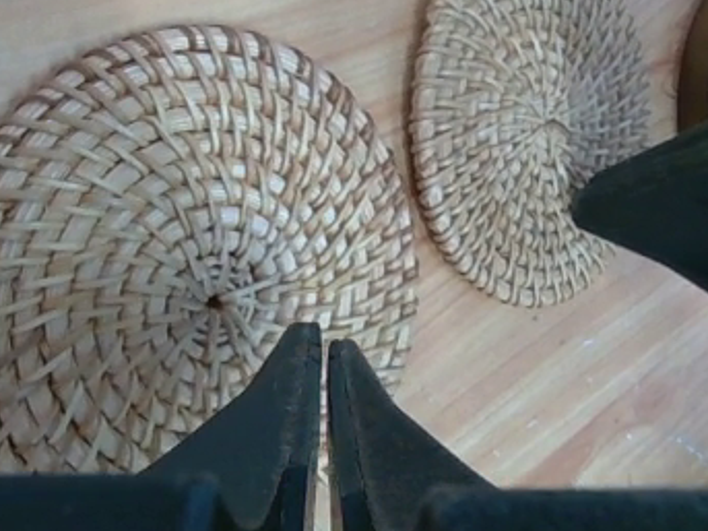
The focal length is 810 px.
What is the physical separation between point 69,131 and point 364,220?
0.230 ft

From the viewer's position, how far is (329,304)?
0.179m

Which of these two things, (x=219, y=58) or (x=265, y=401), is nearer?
(x=265, y=401)

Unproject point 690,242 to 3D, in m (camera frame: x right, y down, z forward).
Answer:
(0.084, -0.006, 0.205)

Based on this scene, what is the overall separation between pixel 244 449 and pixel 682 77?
230mm

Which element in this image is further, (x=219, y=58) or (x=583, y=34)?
(x=583, y=34)

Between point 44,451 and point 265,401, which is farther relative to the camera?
point 44,451

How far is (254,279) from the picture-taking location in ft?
0.553

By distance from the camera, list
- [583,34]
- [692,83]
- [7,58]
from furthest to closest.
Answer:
[692,83]
[583,34]
[7,58]

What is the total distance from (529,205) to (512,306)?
28mm

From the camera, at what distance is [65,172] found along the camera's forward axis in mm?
142

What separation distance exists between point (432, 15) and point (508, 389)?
0.103 metres

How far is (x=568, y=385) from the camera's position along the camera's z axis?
24.3cm

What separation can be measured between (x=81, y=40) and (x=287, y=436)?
91mm

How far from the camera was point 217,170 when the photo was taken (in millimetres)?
160

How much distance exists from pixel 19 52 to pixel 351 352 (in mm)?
79

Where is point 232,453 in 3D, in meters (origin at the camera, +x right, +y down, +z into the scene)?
(-0.013, 0.020, 0.087)

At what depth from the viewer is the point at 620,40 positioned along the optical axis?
24.1cm

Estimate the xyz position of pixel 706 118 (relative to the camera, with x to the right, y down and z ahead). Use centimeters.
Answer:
(11.3, -4.7, 26.1)

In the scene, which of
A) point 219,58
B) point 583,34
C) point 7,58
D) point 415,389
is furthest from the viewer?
point 583,34

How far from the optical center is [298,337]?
136 mm

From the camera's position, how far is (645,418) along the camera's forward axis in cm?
26.9

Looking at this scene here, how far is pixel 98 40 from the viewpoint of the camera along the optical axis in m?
0.147
